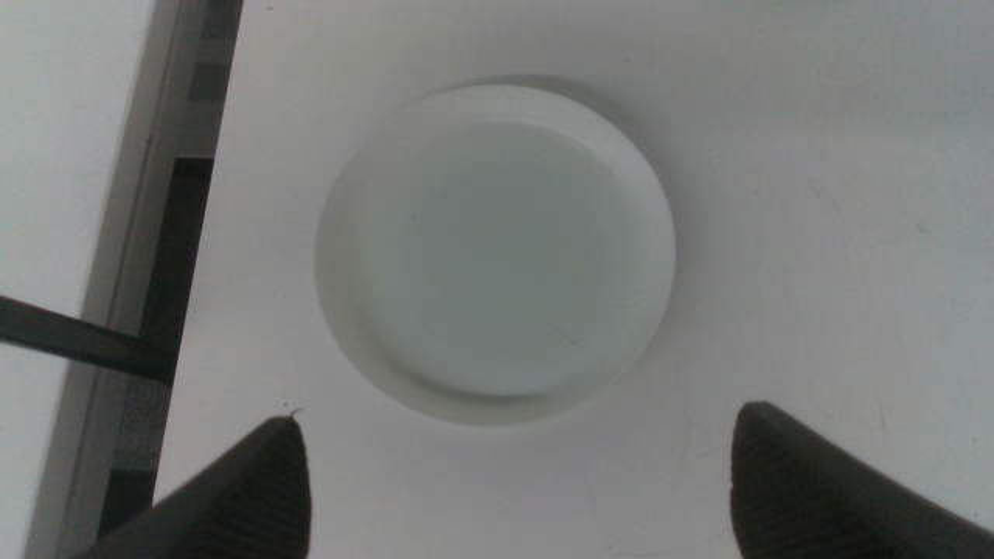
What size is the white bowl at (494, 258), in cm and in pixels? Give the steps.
True size ~ 18.4 cm
Edge pixels: (316, 254), (674, 254)
Apparent size = 674 - 316 = 358 px
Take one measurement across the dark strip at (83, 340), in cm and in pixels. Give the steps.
True size ~ 1.7 cm
Edge pixels: (78, 359), (89, 324)
Apparent size = sqrt((89 - 78)**2 + (359 - 324)**2) = 37 px
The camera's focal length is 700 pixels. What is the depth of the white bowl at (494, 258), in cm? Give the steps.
Depth = focal length * true size / apparent size = 700 * 18.4 / 358 = 36.0 cm
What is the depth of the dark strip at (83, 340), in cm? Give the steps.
Depth = focal length * true size / apparent size = 700 * 1.7 / 37 = 32.2 cm
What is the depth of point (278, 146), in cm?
39.4
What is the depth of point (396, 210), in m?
0.377
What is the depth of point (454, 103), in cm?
38.0
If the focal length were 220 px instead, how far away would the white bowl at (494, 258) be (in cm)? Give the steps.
Depth = focal length * true size / apparent size = 220 * 18.4 / 358 = 11.3 cm
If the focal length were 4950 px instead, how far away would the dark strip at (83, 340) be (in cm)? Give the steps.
Depth = focal length * true size / apparent size = 4950 * 1.7 / 37 = 227.4 cm
